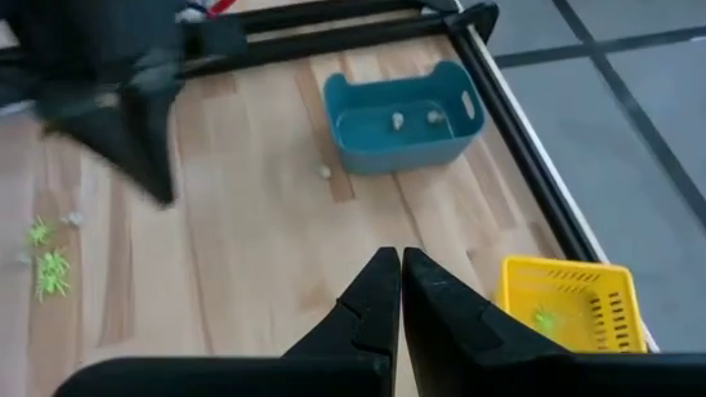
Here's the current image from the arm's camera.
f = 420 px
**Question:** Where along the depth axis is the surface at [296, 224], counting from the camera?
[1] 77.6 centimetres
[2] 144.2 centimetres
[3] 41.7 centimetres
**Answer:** 3

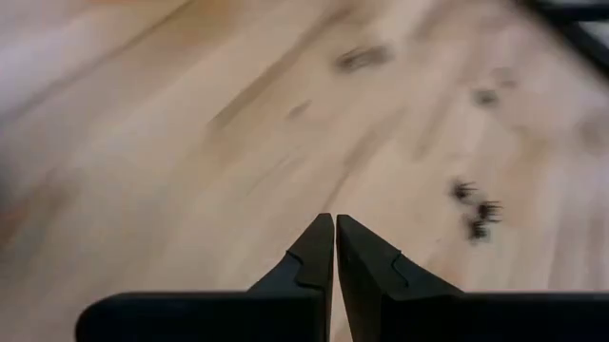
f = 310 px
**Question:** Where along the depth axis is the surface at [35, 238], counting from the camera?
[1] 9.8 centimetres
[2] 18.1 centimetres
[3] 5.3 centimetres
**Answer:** 2

